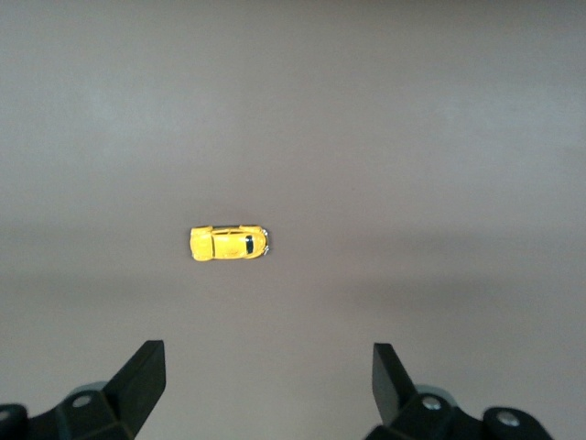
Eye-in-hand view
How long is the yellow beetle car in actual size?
Approx. 10.5cm
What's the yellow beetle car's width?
Approx. 4.4cm
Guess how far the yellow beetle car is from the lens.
Approx. 47.8cm
